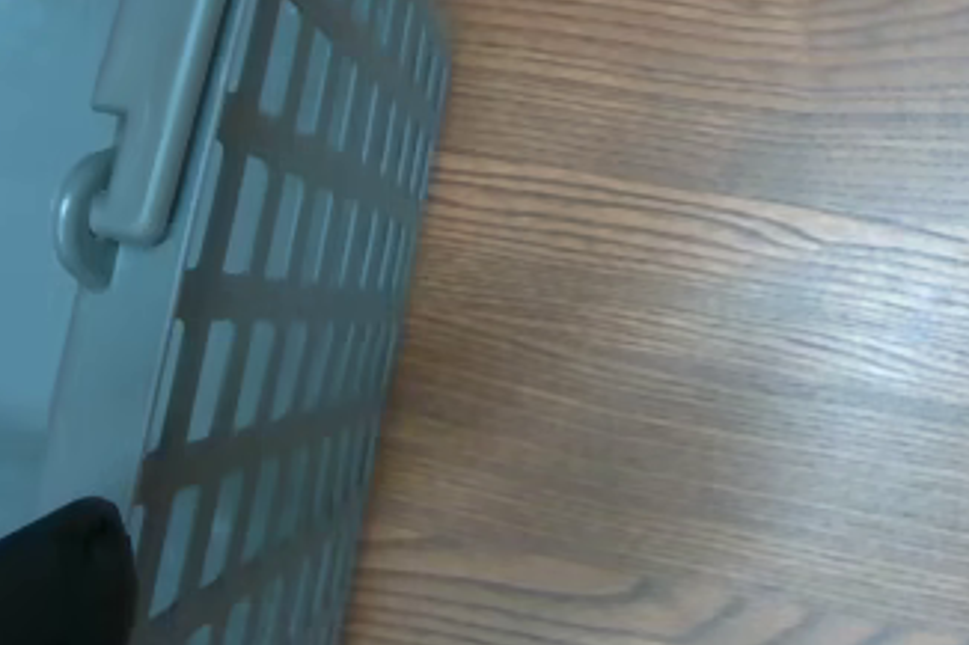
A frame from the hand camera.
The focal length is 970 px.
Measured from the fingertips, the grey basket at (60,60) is 0.445 m away.
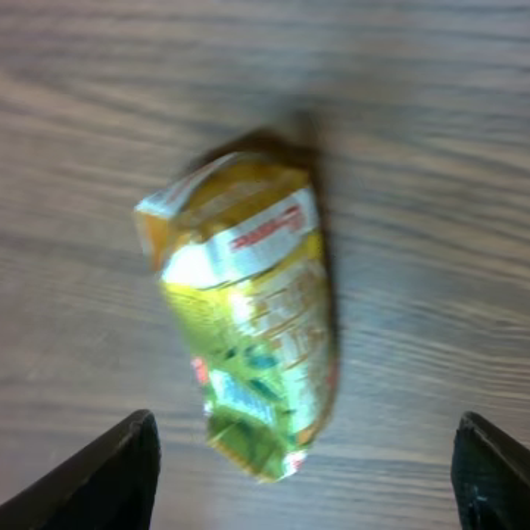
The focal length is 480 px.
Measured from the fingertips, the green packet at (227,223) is 0.077 m away.
